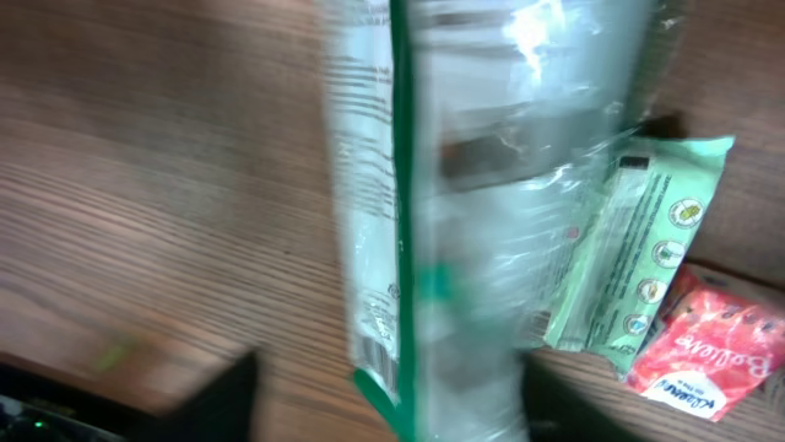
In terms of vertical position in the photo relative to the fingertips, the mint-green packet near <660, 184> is further up.
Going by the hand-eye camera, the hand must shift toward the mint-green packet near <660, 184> up.
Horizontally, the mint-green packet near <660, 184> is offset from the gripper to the right.
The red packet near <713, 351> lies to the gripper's right.
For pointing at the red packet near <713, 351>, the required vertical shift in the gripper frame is down.
